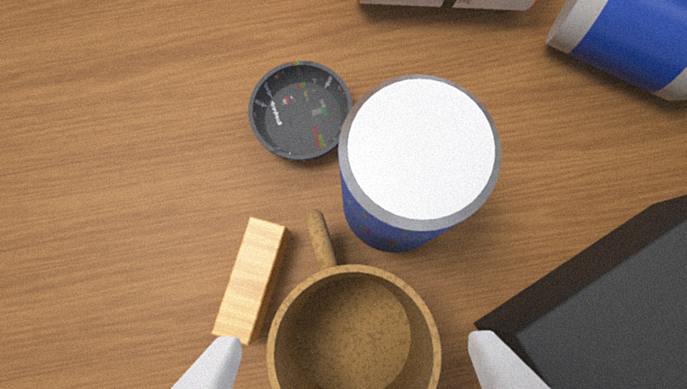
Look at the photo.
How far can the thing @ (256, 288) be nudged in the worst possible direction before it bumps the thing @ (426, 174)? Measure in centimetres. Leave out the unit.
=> 3.6
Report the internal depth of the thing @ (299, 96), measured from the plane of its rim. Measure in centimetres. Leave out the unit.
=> 1.6
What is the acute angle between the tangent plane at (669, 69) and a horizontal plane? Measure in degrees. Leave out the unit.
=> 63
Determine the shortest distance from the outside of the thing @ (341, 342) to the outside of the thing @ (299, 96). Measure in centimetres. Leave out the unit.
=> 4.1
